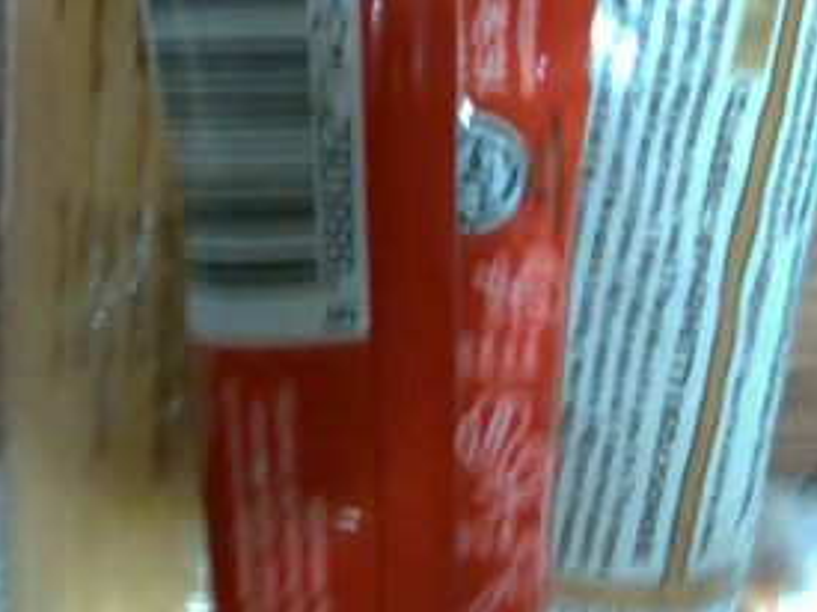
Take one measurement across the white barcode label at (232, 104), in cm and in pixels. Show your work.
Real span ≈ 1.4 cm
Opposite edges: (161, 107), (360, 101)
Span in pixels = √((360 − 161)² + (107 − 101)²) = 199 px
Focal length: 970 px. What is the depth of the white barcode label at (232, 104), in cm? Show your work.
Depth = focal length × real span ÷ span in pixels = 970 × 1.4 ÷ 199 = 6.8 cm
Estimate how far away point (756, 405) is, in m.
0.096
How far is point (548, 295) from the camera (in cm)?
7.6
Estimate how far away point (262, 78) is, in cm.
6.7
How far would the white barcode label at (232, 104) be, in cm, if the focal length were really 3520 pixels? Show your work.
Depth = focal length × real span ÷ span in pixels = 3520 × 1.4 ÷ 199 = 24.8 cm
